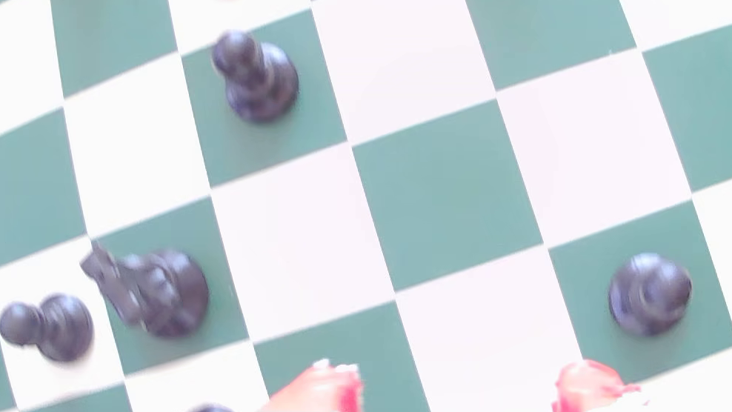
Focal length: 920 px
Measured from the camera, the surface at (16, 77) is 23.6cm away.
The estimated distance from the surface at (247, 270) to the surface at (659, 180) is 10.0cm.
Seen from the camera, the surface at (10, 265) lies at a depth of 22.9cm.
